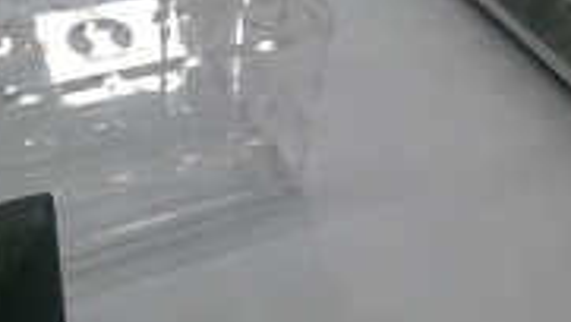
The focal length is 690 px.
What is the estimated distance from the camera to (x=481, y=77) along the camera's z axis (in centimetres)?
31.3

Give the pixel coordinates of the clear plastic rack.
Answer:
(7,96)

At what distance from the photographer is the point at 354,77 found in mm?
303

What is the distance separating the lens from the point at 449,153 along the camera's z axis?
276mm

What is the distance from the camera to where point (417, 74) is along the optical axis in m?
0.310

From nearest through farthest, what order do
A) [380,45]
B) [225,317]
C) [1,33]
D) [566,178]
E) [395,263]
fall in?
[1,33] < [225,317] < [395,263] < [566,178] < [380,45]

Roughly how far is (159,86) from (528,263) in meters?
0.141

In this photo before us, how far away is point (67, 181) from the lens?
0.208 m

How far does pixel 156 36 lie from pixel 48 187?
57mm

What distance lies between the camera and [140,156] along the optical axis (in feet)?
0.700

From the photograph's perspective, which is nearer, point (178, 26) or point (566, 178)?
point (178, 26)

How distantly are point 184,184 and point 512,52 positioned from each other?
18.0 cm

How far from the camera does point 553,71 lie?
32.1 centimetres

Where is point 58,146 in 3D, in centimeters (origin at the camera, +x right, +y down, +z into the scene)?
(-6.6, -0.4, 19.7)

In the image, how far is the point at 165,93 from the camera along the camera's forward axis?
0.199 meters

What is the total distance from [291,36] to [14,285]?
0.443 ft

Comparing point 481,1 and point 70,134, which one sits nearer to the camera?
point 70,134

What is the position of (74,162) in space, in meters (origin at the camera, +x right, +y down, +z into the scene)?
(-0.063, 0.001, 0.204)
